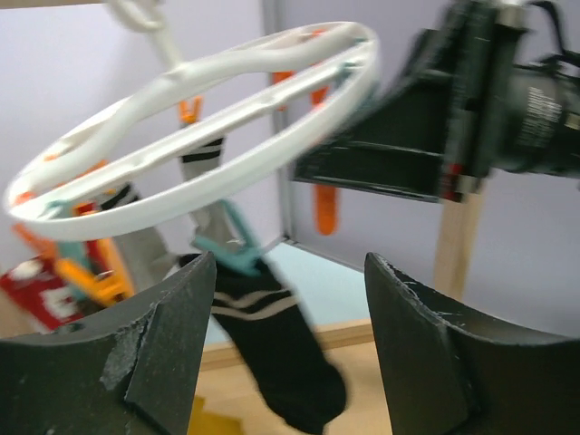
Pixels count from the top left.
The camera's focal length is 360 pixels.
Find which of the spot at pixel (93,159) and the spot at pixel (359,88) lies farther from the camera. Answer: spot at pixel (93,159)
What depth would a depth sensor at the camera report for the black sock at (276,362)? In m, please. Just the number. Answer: 0.272
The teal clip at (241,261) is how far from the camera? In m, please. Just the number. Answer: 0.244
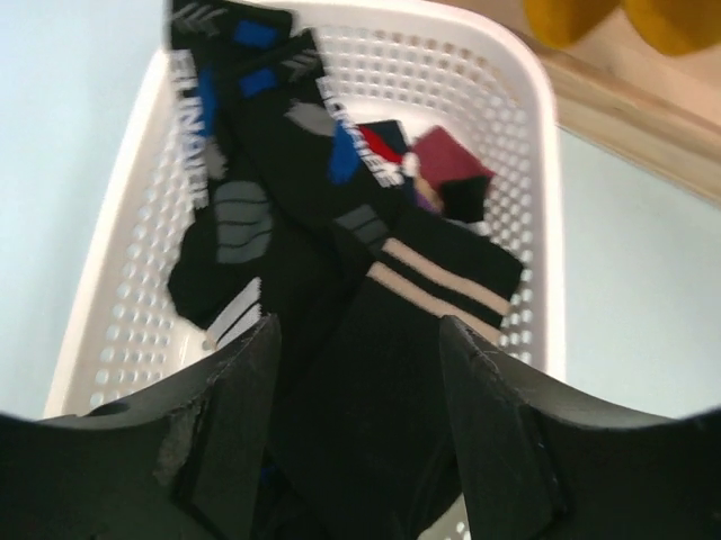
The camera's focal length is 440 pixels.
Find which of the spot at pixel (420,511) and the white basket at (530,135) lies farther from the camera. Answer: white basket at (530,135)
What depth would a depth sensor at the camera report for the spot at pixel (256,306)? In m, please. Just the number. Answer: 0.270
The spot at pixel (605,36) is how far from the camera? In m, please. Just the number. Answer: 0.377
